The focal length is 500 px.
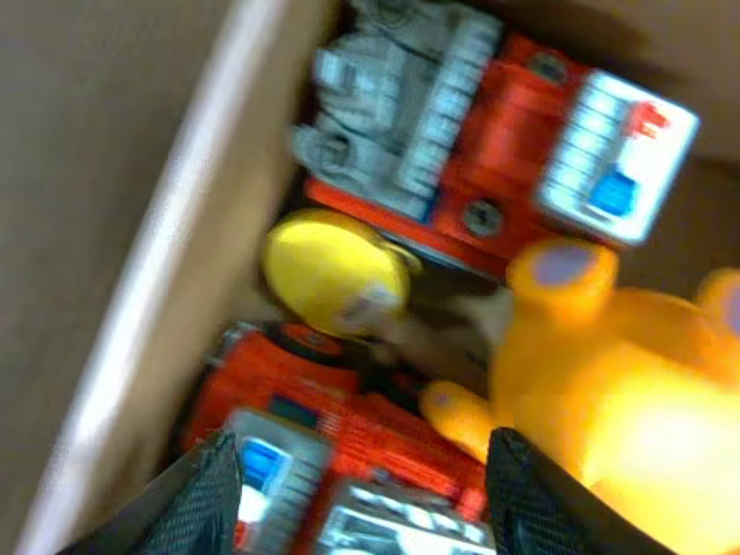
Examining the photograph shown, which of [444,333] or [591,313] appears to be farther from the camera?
[444,333]

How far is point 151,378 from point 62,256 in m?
0.117

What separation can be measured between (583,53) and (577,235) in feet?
0.185

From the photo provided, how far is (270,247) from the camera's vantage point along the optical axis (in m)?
0.172

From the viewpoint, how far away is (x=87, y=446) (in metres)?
0.103

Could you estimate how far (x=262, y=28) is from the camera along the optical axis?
0.308ft

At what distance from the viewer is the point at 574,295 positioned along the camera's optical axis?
0.372ft

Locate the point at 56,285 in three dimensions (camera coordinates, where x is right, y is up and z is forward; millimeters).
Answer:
(-130, -4, 205)

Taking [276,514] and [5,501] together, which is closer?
[276,514]

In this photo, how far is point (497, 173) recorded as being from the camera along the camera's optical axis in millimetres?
121

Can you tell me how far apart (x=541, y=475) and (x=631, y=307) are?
0.058 m

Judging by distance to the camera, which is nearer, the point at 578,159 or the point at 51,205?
the point at 578,159

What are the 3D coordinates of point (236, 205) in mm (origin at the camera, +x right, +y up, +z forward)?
(-33, 18, 125)

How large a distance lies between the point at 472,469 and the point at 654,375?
0.212ft

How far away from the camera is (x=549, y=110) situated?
4.56 inches

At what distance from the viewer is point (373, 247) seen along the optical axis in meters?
0.158

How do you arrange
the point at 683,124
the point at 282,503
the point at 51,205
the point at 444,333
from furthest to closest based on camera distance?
the point at 51,205
the point at 444,333
the point at 282,503
the point at 683,124

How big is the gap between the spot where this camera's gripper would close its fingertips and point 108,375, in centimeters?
5.3

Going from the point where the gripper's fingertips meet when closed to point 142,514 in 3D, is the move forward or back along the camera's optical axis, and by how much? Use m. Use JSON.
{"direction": "back", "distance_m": 0.032}

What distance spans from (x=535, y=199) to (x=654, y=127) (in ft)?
0.090

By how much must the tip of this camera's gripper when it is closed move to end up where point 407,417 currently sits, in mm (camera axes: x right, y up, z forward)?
(14, -11, 64)

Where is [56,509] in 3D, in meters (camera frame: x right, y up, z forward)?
(-0.066, -0.048, 0.103)

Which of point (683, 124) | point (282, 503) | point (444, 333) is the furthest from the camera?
point (444, 333)

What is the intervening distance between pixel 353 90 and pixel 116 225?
0.408 ft

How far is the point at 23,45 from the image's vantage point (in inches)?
7.68

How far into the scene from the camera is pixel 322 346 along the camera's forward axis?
0.177 metres

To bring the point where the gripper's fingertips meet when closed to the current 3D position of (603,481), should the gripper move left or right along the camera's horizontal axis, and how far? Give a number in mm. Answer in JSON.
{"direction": "right", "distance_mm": 51}
